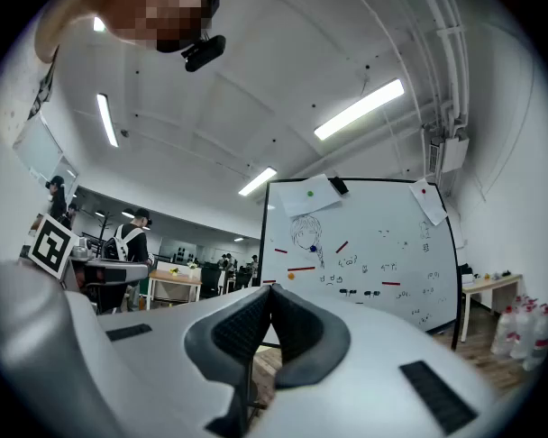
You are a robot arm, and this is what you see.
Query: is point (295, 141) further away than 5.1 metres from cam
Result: No.
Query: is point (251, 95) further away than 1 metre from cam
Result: Yes.
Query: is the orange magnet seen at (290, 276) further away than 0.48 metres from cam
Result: Yes.
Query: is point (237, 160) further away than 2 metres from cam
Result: Yes.
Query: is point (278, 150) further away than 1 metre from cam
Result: Yes.
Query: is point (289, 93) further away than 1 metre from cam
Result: Yes.
